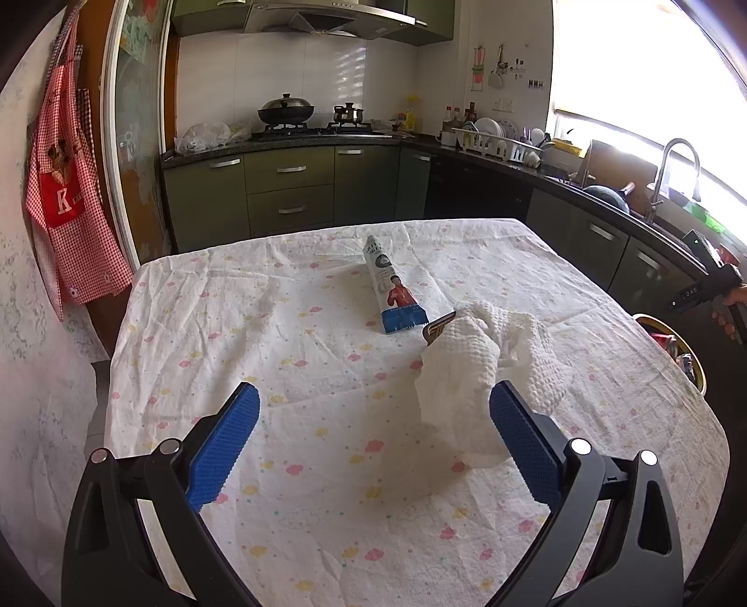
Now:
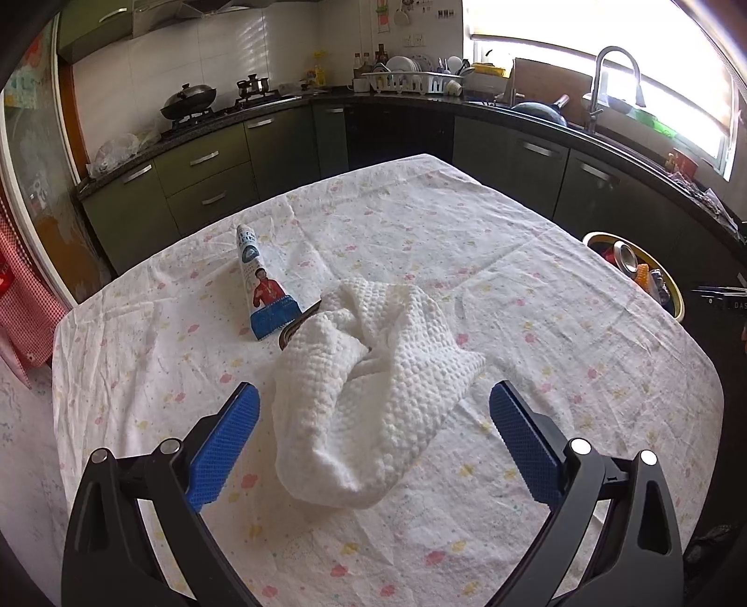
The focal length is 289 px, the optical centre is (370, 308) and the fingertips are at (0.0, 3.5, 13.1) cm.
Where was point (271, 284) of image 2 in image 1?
[404, 291]
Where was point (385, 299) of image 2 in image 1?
[508, 321]
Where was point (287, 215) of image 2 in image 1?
[404, 241]
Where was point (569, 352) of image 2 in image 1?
[618, 394]
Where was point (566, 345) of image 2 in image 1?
[617, 388]
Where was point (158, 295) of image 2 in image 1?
[275, 271]
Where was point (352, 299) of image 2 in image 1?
[484, 315]
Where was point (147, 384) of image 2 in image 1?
[262, 343]
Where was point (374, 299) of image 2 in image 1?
[500, 318]
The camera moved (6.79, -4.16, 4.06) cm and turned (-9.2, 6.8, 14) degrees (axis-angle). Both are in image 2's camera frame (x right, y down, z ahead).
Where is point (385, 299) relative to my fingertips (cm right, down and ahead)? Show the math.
Match in image 1: (508, 321)
Lens distortion: too large to triangulate
Depth ≈ 16.7 cm
Right of the camera = (x - centre x) * depth / focal length = (385 - 370) * 16.7 / 289 = 0.9 cm
Down from the camera = (y - centre y) * depth / focal length = (299 - 308) * 16.7 / 289 = -0.5 cm
Offset = (right, down, depth) - fingertips = (0.9, -0.5, 16.7) - (0.0, 3.5, 13.1) = (0.9, -4.0, 3.6) cm
Between the fingers? no
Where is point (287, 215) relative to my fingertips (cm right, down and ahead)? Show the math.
Match in image 1: (404, 241)
Lens distortion: too large to triangulate
Depth ≈ 31.0 cm
Right of the camera ≈ -9.6 cm
Down from the camera ≈ -10.6 cm
Offset = (right, down, depth) - fingertips = (-9.6, -10.6, 31.0) - (0.0, 3.5, 13.1) = (-9.6, -14.1, 17.9) cm
Between the fingers? no
